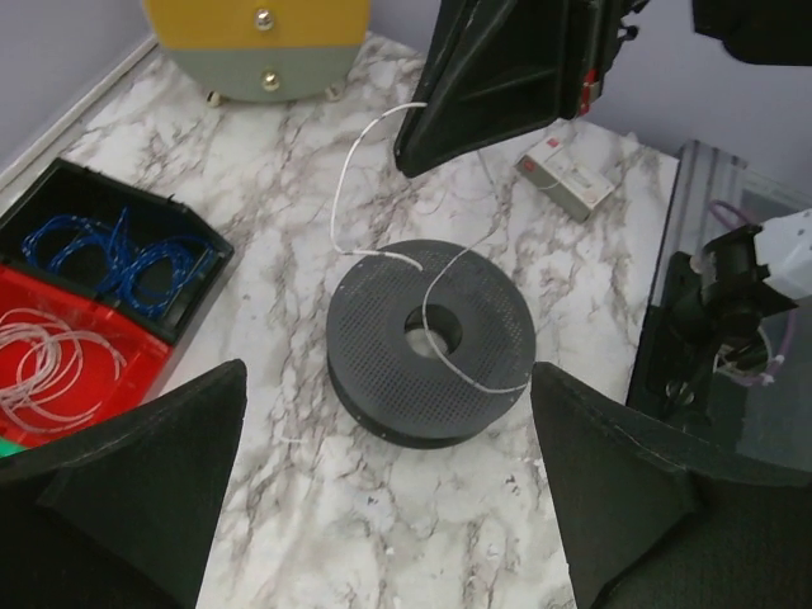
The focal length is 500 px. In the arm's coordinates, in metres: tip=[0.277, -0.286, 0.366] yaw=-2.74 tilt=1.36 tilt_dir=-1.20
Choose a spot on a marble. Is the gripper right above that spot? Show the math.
Marble: at (339, 519)
Where the gripper would land: (351, 505)
Error right in the picture ≈ -0.010 m
Error up in the picture ≈ -0.012 m
Picture right, in the arm's axes = (cos(yaw), sin(yaw)) = (cos(-2.74), sin(-2.74)) = (-0.920, -0.391)
Picture up, in the arm's axes = (-sin(yaw), cos(yaw)) = (0.391, -0.920)
Move = error right × picture right + error up × picture up = -0.010 × (-0.920, -0.391) + (-0.012) × (0.391, -0.920) = (0.005, 0.015) m
Target = tip + move = (0.277, -0.286) + (0.005, 0.015) = (0.282, -0.271) m
Distance to move = √(0.005² + 0.015²) = 0.016 m
Lined up (within 0.02 m)? 0.016 < 0.02, so yes
